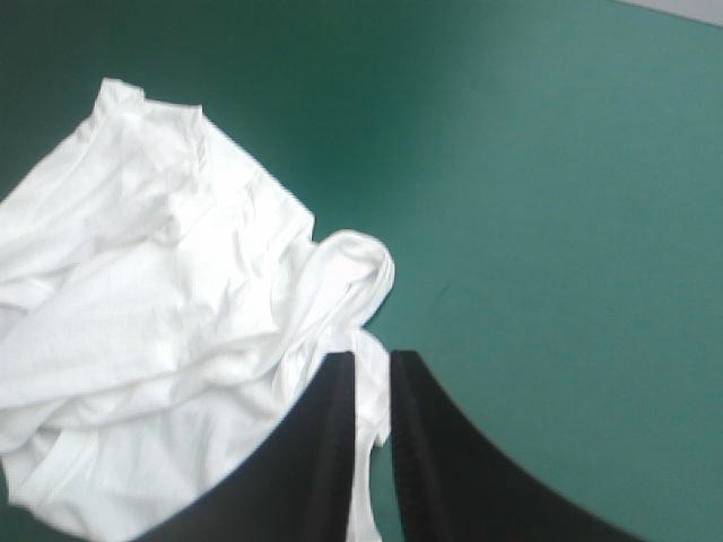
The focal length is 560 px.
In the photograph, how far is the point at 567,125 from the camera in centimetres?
50.4

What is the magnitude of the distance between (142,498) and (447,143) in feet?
1.168

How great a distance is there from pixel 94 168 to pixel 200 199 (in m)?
0.102

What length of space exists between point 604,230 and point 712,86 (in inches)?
8.12

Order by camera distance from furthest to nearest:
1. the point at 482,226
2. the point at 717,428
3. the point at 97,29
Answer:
the point at 97,29 > the point at 482,226 > the point at 717,428

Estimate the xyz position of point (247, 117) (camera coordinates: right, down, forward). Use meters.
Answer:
(-0.103, -0.116, 0.512)

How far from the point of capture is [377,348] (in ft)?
1.267

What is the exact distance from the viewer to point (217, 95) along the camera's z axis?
0.527m

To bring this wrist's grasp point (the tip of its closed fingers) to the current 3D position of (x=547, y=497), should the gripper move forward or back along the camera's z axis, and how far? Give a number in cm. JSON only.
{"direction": "back", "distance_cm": 5.4}

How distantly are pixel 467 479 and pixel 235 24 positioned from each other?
1.933ft

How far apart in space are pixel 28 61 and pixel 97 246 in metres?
0.251

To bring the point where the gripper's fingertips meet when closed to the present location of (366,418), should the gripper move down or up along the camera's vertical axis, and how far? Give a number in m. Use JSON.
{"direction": "down", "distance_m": 0.080}

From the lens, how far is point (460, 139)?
1.632 ft

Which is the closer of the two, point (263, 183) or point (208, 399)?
point (208, 399)

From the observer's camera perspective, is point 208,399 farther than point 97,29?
No

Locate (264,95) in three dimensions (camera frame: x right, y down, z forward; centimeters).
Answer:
(-9.0, -14.1, 52.7)

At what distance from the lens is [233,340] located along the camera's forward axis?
393 millimetres

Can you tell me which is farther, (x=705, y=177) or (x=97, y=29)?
(x=97, y=29)

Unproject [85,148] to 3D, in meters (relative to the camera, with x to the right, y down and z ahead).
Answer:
(-0.231, -0.081, 0.473)

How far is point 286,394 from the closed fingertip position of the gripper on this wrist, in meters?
0.270

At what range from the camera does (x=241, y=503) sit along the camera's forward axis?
0.067 meters

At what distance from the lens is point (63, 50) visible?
22.08 inches

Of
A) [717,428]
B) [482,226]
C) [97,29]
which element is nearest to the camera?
[717,428]

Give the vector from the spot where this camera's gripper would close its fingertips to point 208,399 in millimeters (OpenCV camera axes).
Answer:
(-104, 72, 257)

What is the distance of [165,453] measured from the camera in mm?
361

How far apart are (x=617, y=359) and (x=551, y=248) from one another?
3.71 inches

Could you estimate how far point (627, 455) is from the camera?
0.365 m
